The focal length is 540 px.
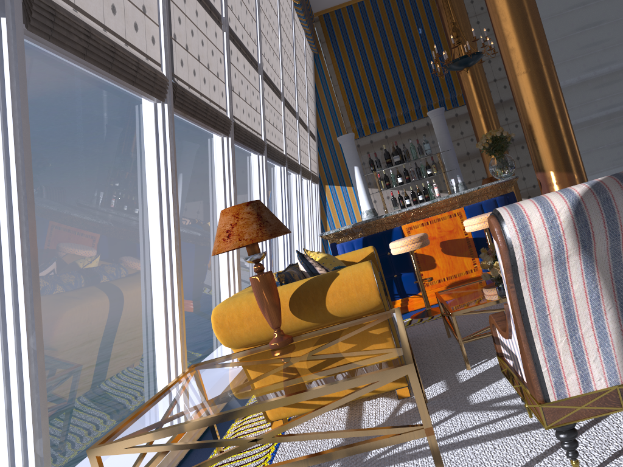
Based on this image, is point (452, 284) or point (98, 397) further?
point (98, 397)

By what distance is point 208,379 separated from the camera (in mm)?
3183

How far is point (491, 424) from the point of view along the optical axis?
2.48 m

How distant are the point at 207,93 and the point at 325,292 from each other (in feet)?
7.25

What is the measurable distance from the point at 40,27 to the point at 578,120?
11763mm

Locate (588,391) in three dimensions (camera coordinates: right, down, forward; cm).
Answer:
(87, 50, 177)

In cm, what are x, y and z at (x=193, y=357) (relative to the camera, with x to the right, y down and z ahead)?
(-527, 482, 2201)

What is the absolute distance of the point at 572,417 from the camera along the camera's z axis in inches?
70.2

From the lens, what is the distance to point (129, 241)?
68.2ft

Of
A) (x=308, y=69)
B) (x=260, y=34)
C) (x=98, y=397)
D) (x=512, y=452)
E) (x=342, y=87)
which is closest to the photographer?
(x=512, y=452)

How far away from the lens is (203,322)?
73.2 feet

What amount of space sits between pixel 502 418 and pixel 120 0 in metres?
2.88

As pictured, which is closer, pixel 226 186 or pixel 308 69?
pixel 226 186

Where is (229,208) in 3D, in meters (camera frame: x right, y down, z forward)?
(-0.48, -0.16, 2.80)

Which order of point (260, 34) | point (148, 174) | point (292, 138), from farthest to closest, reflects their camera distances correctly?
point (292, 138) → point (260, 34) → point (148, 174)

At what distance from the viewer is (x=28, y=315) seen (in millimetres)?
2004

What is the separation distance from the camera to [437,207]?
5.68 meters

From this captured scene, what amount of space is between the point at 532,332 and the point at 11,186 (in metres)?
1.90

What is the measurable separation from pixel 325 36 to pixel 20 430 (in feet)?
37.7

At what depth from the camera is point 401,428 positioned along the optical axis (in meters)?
1.87

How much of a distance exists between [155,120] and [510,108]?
33.5 ft

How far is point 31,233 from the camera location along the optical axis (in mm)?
2021

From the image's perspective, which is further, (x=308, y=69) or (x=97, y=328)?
(x=97, y=328)
